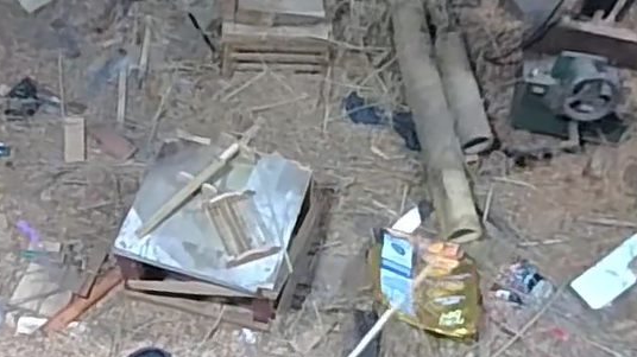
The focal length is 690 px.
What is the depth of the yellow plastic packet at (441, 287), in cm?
144.1
